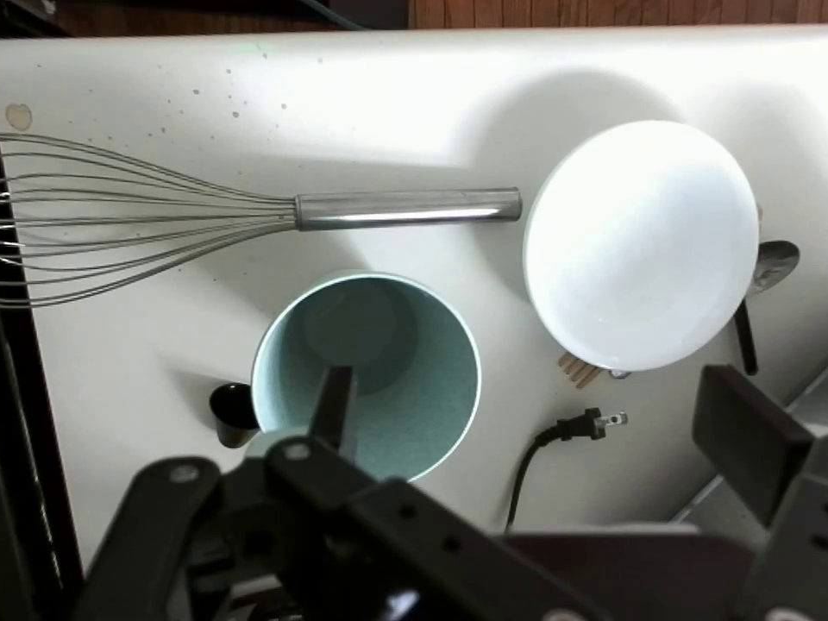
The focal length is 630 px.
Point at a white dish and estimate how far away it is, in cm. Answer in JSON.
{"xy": [643, 246], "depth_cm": 36.6}
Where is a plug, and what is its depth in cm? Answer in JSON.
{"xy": [587, 423], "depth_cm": 39.7}
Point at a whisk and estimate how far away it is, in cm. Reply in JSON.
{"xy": [316, 213], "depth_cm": 32.2}
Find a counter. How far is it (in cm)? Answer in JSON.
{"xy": [406, 112], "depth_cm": 34.5}
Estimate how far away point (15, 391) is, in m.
0.336
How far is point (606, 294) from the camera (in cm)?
36.2
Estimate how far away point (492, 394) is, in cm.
39.5
